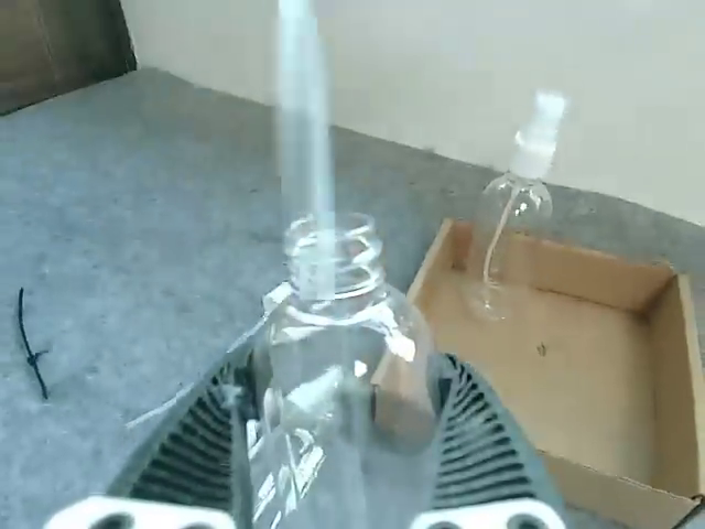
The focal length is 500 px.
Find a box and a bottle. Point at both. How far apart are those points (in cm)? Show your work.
Box: at (593, 366), depth ≈ 30.3 cm
Bottle: at (514, 204), depth ≈ 28.3 cm
Gap in the image plane ≈ 11.0 cm
Depth gap = 30.3 - 28.3 = 2.0 cm
Total distance = √(gap in the image plane² + depth gap²) = √(11.0² + 2.0²) = 11.2 cm
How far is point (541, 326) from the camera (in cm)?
32.8
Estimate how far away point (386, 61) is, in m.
0.493
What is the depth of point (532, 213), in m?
0.281
